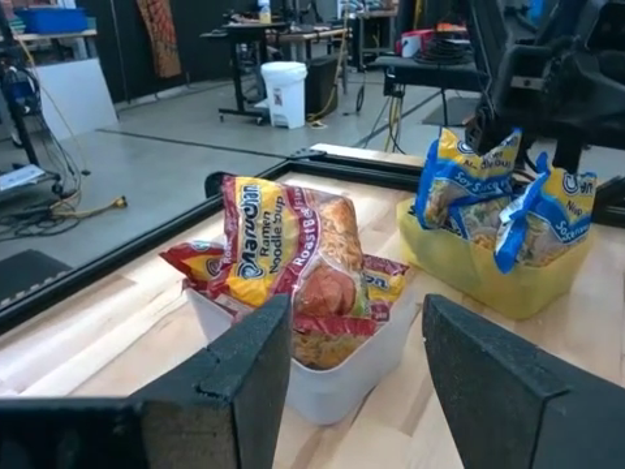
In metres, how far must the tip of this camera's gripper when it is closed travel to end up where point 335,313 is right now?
0.19

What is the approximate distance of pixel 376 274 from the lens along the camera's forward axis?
0.36 meters

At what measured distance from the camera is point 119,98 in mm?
5394

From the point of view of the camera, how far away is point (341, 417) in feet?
1.06

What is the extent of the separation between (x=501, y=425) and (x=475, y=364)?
0.01m

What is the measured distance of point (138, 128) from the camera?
4.85 m

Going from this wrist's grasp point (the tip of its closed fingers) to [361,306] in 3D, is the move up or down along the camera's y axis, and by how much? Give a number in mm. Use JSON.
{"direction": "down", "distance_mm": 32}

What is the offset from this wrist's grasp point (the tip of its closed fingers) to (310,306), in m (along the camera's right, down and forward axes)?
(-0.013, 0.031, 0.188)

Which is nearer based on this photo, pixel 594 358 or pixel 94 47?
pixel 594 358

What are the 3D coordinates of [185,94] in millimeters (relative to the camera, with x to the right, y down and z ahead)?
(-1887, -2081, 6304)

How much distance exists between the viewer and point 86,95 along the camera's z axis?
15.355ft

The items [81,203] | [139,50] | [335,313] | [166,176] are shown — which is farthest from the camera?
[139,50]

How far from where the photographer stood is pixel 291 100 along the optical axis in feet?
14.47

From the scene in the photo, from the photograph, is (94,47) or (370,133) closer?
(370,133)

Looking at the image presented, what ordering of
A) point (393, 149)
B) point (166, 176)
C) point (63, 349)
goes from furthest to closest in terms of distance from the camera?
point (166, 176) > point (393, 149) > point (63, 349)

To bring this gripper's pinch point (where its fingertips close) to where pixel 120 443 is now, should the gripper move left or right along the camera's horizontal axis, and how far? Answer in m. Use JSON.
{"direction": "left", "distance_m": 0.029}

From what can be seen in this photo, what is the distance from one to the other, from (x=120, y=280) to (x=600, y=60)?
1.833ft

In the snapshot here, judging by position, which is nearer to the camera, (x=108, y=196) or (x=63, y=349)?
(x=63, y=349)

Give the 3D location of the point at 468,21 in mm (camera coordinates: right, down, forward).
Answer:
(225, -307, 603)

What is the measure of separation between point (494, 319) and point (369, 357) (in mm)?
167

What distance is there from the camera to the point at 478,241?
1.376 feet

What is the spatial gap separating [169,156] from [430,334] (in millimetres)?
4016

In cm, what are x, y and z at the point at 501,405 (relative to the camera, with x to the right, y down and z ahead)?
(3.1, 2.8, 6.8)

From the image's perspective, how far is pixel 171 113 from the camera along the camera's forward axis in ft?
17.46

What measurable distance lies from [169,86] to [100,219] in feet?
13.03

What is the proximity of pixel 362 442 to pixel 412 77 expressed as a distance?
103.6cm

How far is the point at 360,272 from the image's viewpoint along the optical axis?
31.5cm
